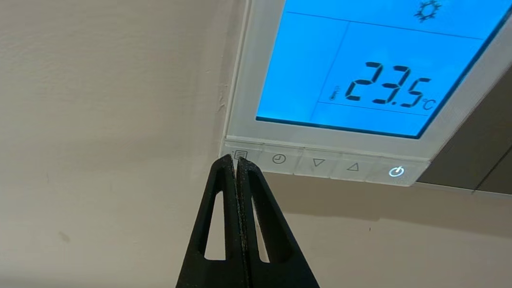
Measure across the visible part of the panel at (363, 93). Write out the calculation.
Actual span ~ 8.6 cm
Edges: (233, 93), (489, 93)
Span in pixels = 489 - 233 = 256 px
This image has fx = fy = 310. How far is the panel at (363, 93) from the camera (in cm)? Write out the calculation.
Depth = focal length * actual span / span in pixels = 310 * 8.6 / 256 = 10.4 cm
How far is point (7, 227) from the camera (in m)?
0.192
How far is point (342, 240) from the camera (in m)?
0.190
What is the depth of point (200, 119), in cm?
13.3
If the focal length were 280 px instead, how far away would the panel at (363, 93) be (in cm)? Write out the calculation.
Depth = focal length * actual span / span in pixels = 280 * 8.6 / 256 = 9.4 cm
